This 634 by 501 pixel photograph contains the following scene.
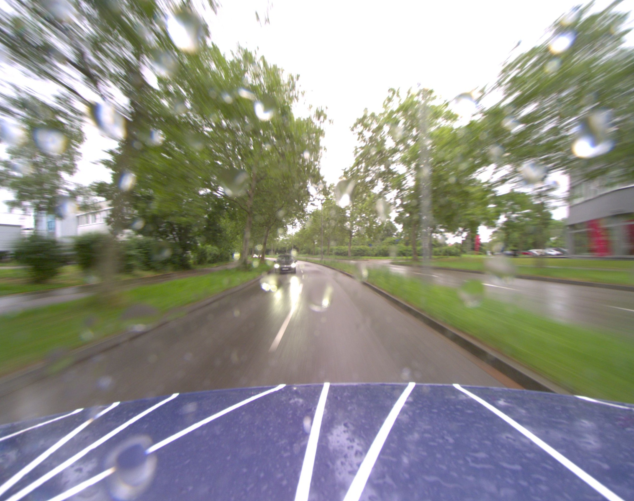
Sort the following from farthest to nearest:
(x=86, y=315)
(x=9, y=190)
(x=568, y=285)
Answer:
(x=9, y=190) → (x=568, y=285) → (x=86, y=315)

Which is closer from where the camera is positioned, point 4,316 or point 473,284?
point 4,316

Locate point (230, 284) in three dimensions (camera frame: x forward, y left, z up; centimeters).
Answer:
(1294, 433, -173)

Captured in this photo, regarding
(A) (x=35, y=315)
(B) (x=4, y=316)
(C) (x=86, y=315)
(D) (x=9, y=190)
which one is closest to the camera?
(C) (x=86, y=315)

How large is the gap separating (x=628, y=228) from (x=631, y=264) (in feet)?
14.8

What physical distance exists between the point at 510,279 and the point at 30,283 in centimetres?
2344

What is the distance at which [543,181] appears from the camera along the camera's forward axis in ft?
43.0

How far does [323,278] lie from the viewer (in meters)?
16.6

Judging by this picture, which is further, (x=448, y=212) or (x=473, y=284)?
(x=448, y=212)

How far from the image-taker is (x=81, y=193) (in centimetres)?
2462

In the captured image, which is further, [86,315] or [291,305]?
[291,305]

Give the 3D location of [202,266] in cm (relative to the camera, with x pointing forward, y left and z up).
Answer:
(3033, 1341, -193)

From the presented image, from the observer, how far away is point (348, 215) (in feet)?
185

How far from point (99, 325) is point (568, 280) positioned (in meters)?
16.3

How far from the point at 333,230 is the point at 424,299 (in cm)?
5406

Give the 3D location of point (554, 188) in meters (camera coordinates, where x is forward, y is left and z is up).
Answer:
(15.15, -14.83, 3.84)

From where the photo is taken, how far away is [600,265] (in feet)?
51.8

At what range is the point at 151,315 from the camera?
6.62 m

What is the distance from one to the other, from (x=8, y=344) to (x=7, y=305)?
6.51 meters

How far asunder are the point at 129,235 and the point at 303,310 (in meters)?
38.5

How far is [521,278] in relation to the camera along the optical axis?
40.9 feet

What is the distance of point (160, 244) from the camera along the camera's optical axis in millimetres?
22310

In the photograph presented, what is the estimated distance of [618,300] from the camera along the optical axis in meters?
7.62
